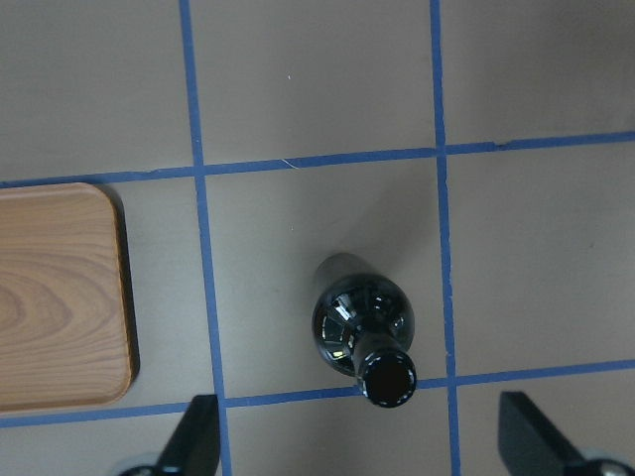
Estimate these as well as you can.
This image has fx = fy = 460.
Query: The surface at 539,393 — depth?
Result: It's about 48.5 centimetres away.
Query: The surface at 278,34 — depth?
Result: It's about 44.9 centimetres away.
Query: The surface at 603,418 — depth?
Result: It's about 48.9 centimetres away.
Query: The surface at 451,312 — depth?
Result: It's about 47.6 centimetres away.
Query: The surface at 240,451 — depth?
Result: It's about 48.3 centimetres away.
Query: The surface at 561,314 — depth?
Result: It's about 47.9 centimetres away.
